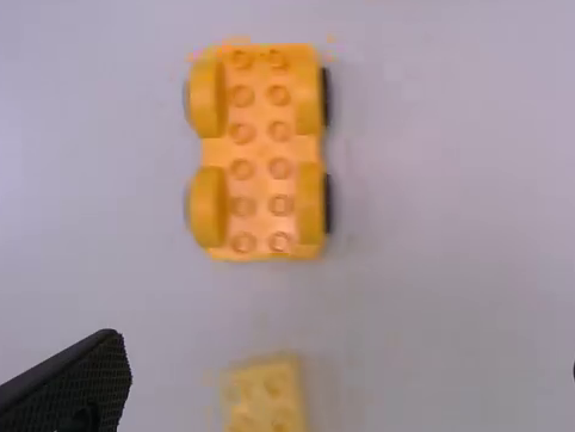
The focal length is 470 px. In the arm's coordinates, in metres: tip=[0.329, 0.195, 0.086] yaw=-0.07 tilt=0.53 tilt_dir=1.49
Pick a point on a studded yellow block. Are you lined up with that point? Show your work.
Studded yellow block: pixel (254, 98)
Going straight down, the gripper lands at: (350, 276)
Gap right in the image ~ -0.040 m
Gap up in the image ~ 0.078 m
Image right, in the arm's axes = (cos(yaw), sin(yaw)) = (cos(-0.07), sin(-0.07)) = (0.998, -0.070)
Image up, in the arm's axes = (-sin(yaw), cos(yaw)) = (0.070, 0.998)
Move = gap right * image right + gap up * image up = -0.040 * (0.998, -0.070) + 0.078 * (0.070, 0.998) = (-0.034, 0.081) m
Target = tip + move = (0.329, 0.195) + (-0.034, 0.081) = (0.295, 0.276) m
Length of the move = sqrt((-0.034)**2 + 0.081**2) = 0.088 m
Lined up (within 0.02 m)? 0.088 >= 0.02, so no
